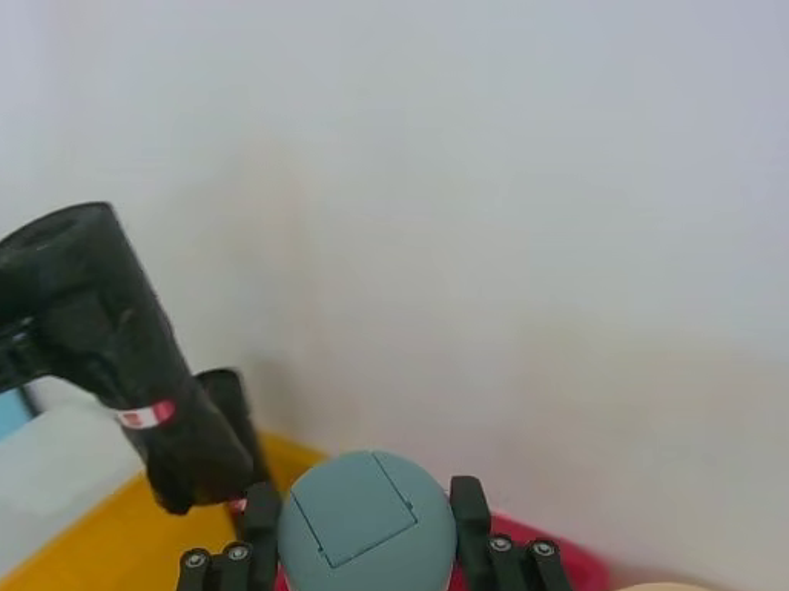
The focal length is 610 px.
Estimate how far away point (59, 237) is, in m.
0.21
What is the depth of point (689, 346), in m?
0.26
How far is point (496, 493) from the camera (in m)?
0.39
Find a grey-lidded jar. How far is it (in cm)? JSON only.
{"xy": [370, 504], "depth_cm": 15.5}
